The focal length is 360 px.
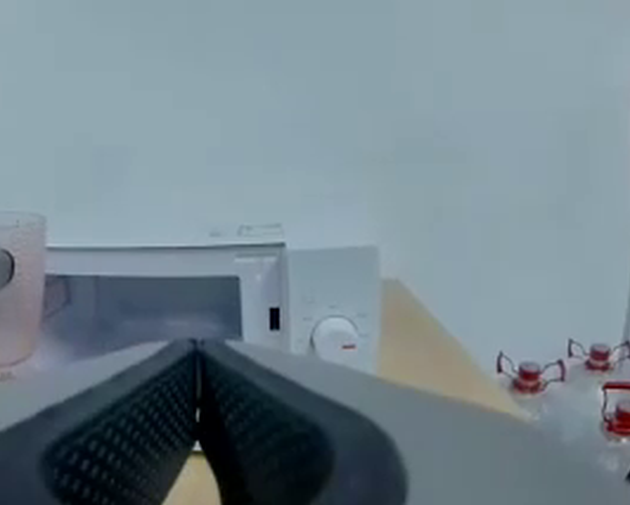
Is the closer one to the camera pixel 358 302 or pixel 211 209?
pixel 358 302

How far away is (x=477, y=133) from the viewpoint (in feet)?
3.203

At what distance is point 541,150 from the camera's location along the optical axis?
100.2cm

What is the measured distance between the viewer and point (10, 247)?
0.538ft

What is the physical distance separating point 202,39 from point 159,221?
0.552 meters

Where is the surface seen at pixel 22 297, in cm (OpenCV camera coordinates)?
(-17.5, 3.9, 17.8)

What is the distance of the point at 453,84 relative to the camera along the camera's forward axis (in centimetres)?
94.0

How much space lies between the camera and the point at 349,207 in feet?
3.267

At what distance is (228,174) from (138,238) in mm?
334

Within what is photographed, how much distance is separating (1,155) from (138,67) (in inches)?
23.44

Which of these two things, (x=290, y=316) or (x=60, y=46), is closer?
(x=290, y=316)

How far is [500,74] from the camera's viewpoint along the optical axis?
3.095 ft

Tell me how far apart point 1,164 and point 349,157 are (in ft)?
3.736

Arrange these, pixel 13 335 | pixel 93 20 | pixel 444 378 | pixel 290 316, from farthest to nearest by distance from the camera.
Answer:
pixel 93 20
pixel 444 378
pixel 290 316
pixel 13 335

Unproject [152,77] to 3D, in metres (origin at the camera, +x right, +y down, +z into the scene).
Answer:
(-0.451, -0.494, 0.862)

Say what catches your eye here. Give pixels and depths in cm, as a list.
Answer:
- cup (3, 333): 17.4 cm

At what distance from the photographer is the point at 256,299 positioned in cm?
34.1

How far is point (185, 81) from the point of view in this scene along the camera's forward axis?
2.872 feet
